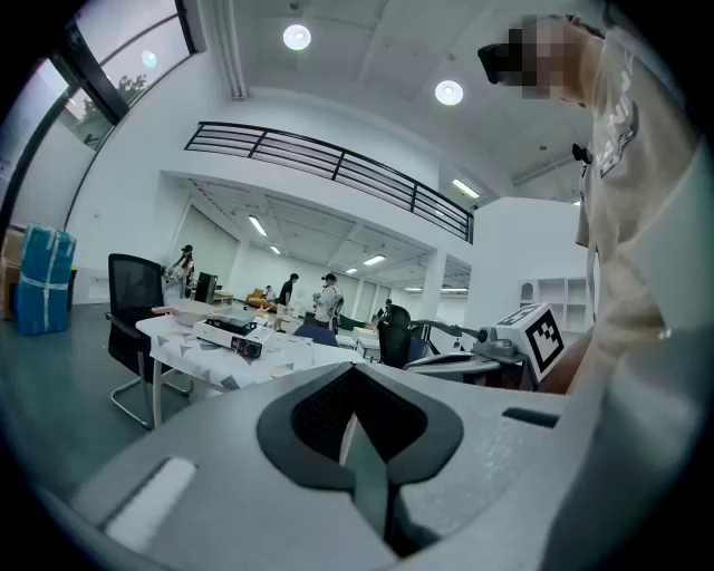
The range from the camera to the spot at column 320, row 377 is 0.09 m.
The picture puts the spot at column 404, row 249 at a depth of 3.77 m.
The actual distance between the spot at column 280, row 219 and the spot at column 481, row 257 is close to 4.37 m.
The distance between the lens and the spot at column 321, row 300 is 2.93 m.
Measured point to point, the spot at column 394, row 148 and the spot at column 267, row 177 are 2.63 m apart.
Relative to the camera, the spot at column 267, row 177 sits at a depth of 2.08 m.
